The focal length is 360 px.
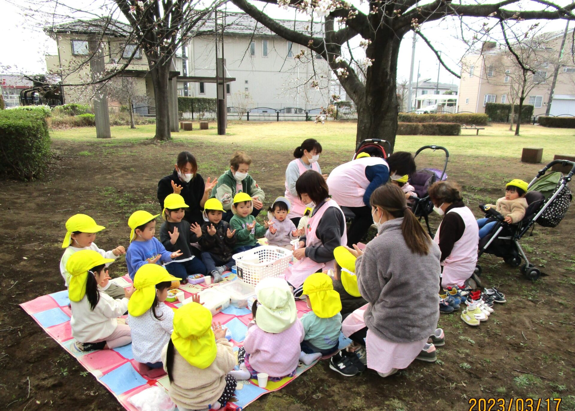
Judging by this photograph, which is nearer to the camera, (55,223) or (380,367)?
(380,367)

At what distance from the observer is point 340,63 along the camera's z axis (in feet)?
21.9

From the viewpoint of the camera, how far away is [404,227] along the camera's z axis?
2266 millimetres

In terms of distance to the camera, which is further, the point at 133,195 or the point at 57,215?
the point at 133,195

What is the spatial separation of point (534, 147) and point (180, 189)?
13.3 meters

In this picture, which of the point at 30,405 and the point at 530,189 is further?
the point at 530,189

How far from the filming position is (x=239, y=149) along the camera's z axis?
553 inches

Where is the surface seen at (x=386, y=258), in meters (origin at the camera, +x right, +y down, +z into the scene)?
(0.62, 0.33, 2.28)

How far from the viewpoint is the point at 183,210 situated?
13.0ft

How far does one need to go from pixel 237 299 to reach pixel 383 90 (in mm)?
5006

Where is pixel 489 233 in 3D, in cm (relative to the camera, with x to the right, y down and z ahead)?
(238, 33, 429)

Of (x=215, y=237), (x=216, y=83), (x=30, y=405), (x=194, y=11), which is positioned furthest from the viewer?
(x=216, y=83)

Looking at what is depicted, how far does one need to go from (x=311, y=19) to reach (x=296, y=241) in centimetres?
294

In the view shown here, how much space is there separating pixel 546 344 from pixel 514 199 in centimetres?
188

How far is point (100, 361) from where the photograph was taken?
276cm

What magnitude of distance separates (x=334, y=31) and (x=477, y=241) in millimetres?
5636

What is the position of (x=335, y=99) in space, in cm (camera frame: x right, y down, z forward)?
(66, -145, 498)

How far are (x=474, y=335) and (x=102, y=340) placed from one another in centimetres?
310

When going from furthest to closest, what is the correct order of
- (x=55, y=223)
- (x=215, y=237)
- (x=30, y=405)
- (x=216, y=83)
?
(x=216, y=83)
(x=55, y=223)
(x=215, y=237)
(x=30, y=405)

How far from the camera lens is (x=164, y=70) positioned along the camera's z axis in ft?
46.7

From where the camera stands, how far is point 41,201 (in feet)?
21.9

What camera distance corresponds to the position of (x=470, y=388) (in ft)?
8.38

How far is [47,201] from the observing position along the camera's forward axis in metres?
6.71
